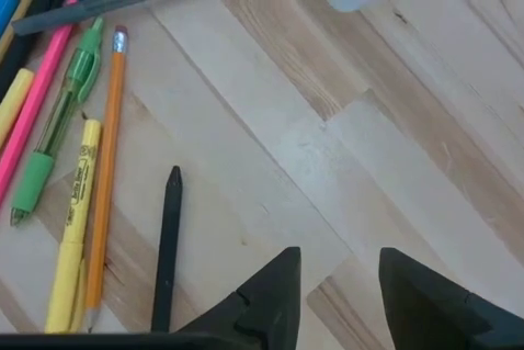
**Which side is the black pencil at x=173, y=185 on compared to the yellow highlighter at x=64, y=319 in the image, right or left?**
right

**On the screen, which way vertically is the yellow highlighter at x=64, y=319 from the black pencil at x=173, y=185? Up or down?**
down

**Would going 20cm forward leave the gripper's fingertips short of the black pencil at x=173, y=185?**
nope

